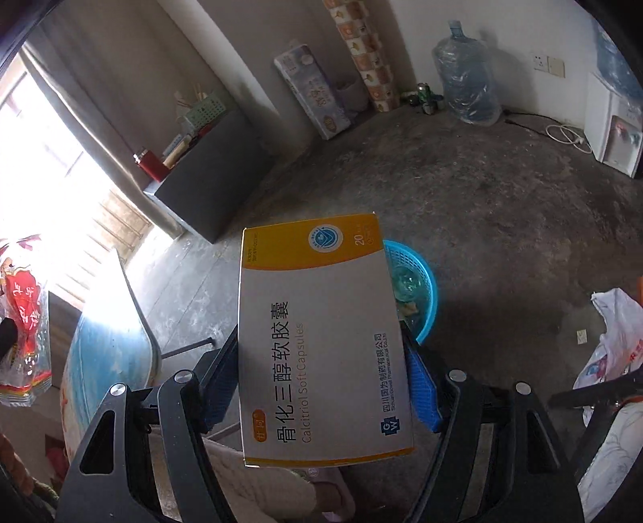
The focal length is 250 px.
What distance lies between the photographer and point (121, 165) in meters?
0.894

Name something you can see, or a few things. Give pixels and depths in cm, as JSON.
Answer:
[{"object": "blue basket", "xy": [418, 290], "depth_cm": 42.3}]

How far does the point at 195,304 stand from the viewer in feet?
3.282

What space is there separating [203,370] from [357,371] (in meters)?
0.059

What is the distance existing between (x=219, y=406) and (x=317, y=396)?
37mm

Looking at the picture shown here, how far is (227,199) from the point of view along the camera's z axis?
3.728 ft

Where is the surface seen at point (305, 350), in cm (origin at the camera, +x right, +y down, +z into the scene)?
(-0.5, 3.3, 9.4)

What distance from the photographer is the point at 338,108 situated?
3.489 feet

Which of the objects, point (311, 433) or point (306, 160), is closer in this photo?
point (311, 433)

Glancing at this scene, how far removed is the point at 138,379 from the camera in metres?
0.199

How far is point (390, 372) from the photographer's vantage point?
0.087 meters

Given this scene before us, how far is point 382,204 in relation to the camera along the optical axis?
80.7 cm

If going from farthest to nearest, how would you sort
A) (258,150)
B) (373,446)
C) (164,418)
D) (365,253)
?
(258,150) → (365,253) → (373,446) → (164,418)

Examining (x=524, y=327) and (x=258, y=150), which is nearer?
(x=524, y=327)

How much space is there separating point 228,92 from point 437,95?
111.1 cm

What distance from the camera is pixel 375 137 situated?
103.5 centimetres

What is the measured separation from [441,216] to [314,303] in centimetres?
71.1

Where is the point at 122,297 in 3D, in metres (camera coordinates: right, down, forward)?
(-0.324, 0.051, 0.314)
